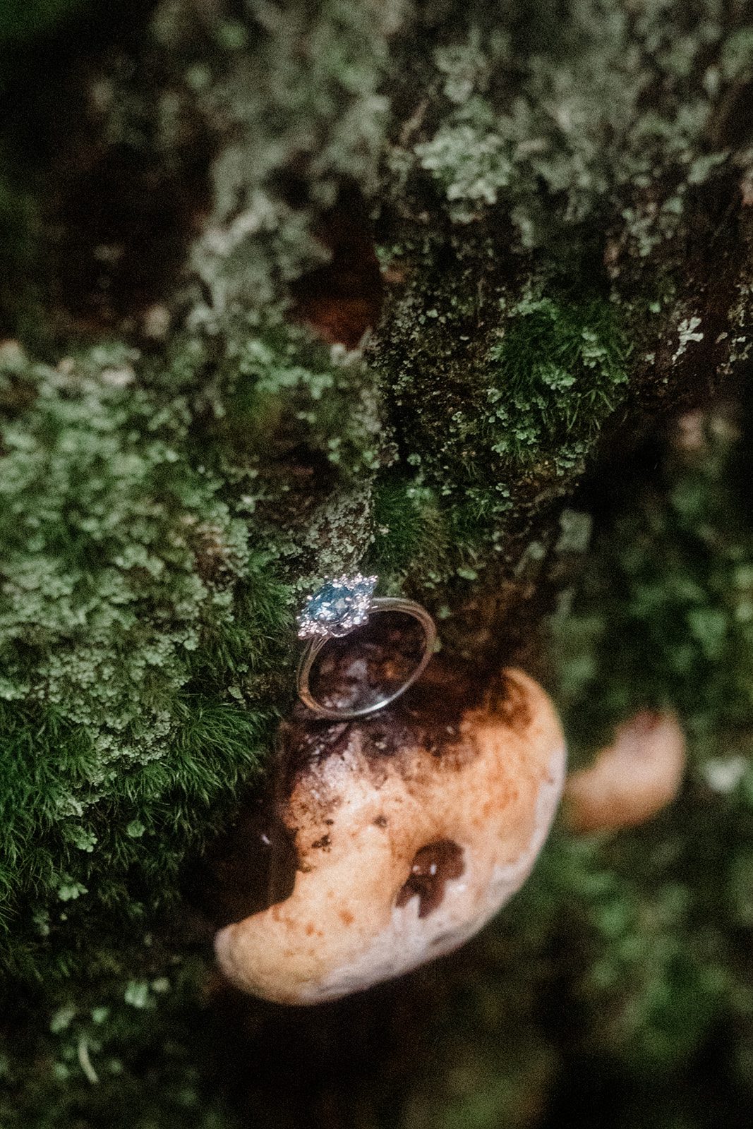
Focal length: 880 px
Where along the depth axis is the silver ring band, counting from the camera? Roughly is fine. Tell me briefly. Around 10 centimetres.
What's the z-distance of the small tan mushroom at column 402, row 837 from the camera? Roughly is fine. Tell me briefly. About 11 centimetres.
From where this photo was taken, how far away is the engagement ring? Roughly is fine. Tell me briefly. Depth: 11 centimetres.
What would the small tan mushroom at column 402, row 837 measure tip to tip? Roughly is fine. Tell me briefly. It measures roughly 5 centimetres.
